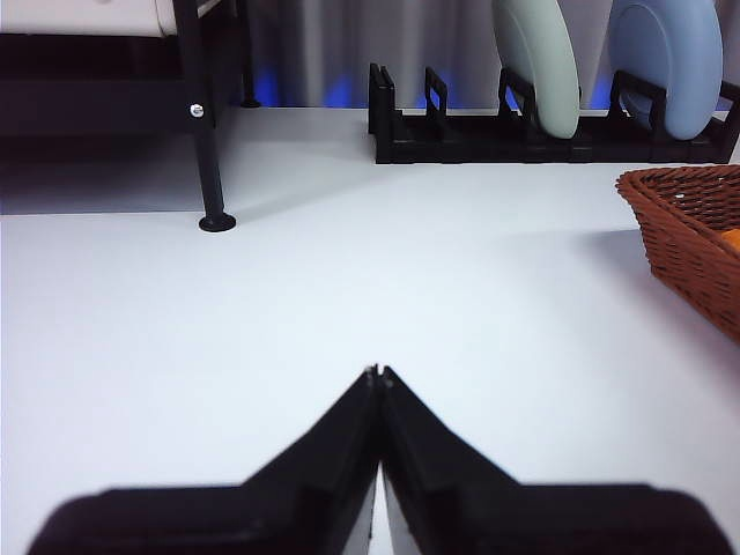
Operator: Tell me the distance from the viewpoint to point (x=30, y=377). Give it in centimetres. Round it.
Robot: 28
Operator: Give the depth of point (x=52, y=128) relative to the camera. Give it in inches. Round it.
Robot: 14
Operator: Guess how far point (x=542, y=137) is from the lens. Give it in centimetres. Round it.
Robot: 57
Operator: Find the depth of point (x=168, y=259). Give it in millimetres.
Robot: 382
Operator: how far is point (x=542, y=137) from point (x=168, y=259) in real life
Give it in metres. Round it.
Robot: 0.41
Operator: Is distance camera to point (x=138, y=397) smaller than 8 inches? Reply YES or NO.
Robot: NO.
